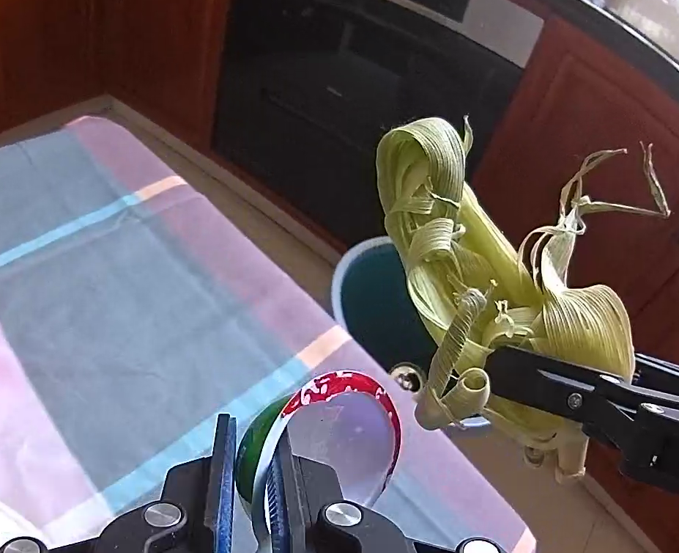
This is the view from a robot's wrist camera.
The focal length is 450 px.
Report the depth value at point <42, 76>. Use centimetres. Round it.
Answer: Somewhere near 98 cm.
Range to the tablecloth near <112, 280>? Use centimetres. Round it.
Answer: Looks like 30 cm.
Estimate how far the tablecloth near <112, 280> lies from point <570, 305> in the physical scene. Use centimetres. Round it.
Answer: Somewhere around 29 cm.
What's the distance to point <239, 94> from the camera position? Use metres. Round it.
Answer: It's about 0.94 m away.
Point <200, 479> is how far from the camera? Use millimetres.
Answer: Close to 90 mm.
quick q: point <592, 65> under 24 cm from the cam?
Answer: no
